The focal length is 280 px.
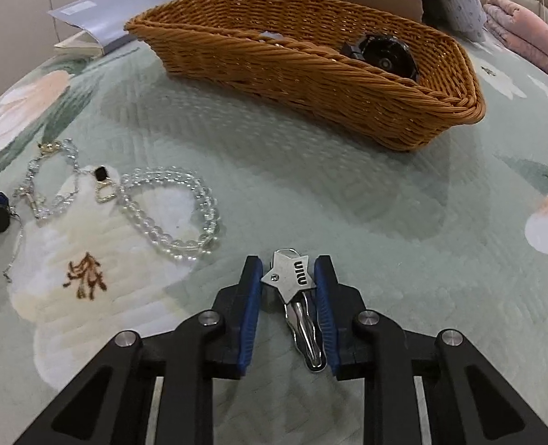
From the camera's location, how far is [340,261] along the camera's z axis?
0.438 ft

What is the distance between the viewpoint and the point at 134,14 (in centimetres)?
28.9

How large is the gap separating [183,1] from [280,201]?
9.49 inches

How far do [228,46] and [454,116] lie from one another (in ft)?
0.443

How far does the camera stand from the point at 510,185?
0.171m

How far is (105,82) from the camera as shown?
221 millimetres

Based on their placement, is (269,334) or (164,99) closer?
(269,334)

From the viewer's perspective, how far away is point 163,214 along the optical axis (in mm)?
143

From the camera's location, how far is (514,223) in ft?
0.492

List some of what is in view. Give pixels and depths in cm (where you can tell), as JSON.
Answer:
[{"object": "clear bead bracelet", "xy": [170, 212]}, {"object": "wicker basket", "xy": [278, 59], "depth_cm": 13.5}, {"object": "silver star hair clip", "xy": [292, 279], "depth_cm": 12.0}]

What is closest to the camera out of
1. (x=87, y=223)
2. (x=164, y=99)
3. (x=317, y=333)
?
(x=317, y=333)

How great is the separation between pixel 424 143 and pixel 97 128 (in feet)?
0.819

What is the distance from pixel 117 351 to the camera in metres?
0.065

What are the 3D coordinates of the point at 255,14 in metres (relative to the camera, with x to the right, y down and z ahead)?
(-0.026, -0.252, 0.269)

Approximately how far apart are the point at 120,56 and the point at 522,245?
44.8 centimetres

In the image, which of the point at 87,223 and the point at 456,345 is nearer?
the point at 456,345

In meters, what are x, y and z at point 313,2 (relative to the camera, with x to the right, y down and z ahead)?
(0.042, -0.242, 0.236)

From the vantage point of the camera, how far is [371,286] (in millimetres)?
126
